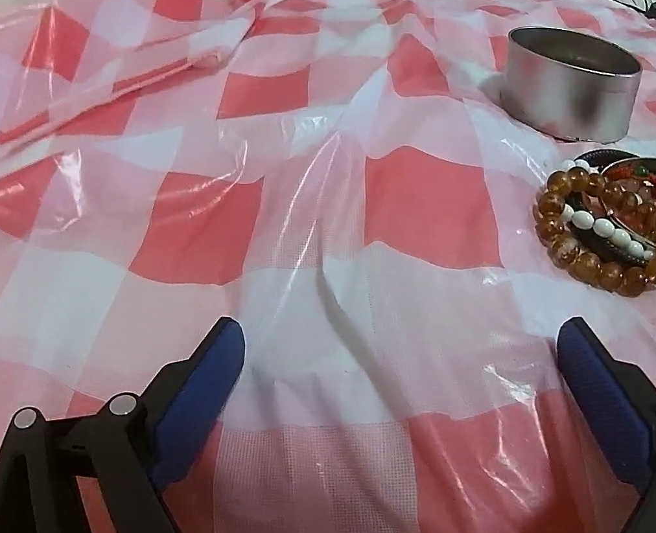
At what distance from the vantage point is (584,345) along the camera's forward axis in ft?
0.294

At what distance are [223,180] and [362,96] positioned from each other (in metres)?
0.074

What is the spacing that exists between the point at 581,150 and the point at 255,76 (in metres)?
0.208

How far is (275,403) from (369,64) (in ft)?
0.631

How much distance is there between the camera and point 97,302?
13.8cm

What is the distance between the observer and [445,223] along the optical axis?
0.145 meters

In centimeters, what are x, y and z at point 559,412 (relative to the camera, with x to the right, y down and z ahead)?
(6.1, 4.3, 9.2)

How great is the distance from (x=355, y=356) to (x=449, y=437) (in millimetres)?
36

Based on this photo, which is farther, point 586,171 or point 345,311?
point 586,171

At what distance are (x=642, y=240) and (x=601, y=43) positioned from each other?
0.612 feet

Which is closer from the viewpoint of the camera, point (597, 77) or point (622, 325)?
point (622, 325)

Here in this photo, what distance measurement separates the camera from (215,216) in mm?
164

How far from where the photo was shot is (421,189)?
153 mm

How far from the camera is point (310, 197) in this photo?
0.488ft

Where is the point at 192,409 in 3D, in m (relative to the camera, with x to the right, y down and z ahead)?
(-0.034, 0.035, 0.089)

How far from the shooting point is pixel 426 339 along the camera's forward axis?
0.376ft

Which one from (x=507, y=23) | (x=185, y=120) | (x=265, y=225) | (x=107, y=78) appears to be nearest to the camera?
(x=265, y=225)

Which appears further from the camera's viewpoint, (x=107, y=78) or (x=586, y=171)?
(x=107, y=78)

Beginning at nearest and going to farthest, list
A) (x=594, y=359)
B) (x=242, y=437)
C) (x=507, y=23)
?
(x=594, y=359) < (x=242, y=437) < (x=507, y=23)

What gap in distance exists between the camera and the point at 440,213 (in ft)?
0.483

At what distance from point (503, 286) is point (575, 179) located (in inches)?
2.90

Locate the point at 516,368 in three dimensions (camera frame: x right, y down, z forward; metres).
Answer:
(0.053, 0.031, 0.104)

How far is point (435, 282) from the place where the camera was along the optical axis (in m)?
0.128
